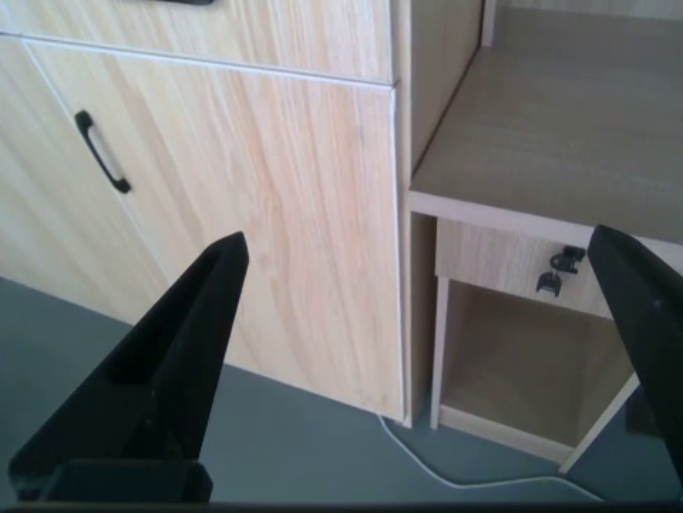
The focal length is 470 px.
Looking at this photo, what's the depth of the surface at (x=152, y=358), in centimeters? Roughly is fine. ~9cm
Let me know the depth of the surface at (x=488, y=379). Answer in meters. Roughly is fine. ~0.89m
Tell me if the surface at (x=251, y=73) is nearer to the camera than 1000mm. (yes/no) Yes
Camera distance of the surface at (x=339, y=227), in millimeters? ~546mm
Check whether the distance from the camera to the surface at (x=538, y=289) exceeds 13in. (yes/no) Yes
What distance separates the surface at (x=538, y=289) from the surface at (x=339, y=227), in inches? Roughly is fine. ~9in
